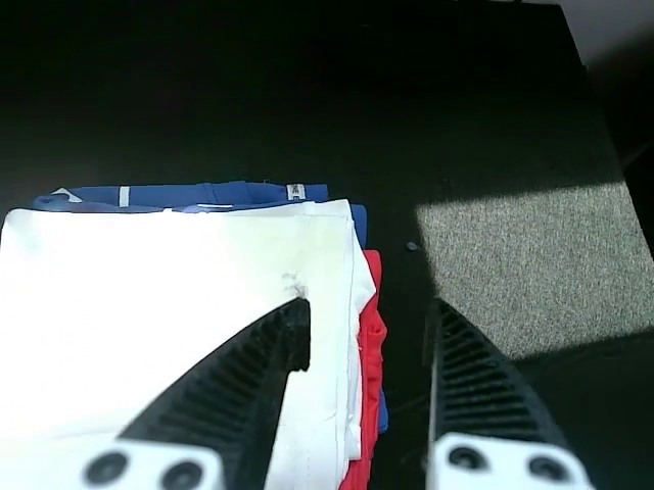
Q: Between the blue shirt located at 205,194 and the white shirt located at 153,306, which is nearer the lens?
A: white shirt
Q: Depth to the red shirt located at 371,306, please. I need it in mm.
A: 252
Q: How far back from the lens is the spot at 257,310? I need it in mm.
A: 238
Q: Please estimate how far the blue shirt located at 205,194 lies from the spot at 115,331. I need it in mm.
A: 96
